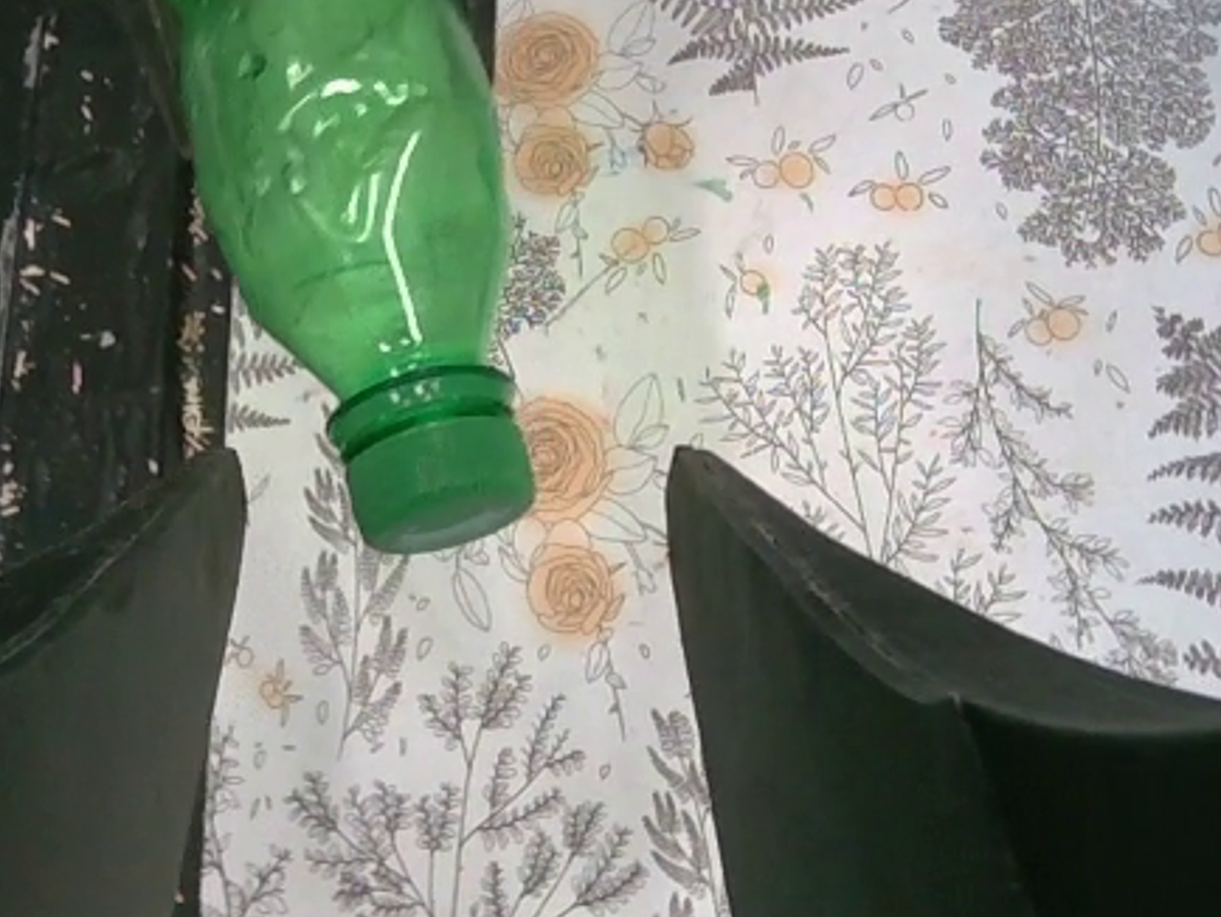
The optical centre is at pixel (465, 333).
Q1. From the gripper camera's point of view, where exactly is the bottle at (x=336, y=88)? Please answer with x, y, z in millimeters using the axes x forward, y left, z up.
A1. (186, 22, 41)

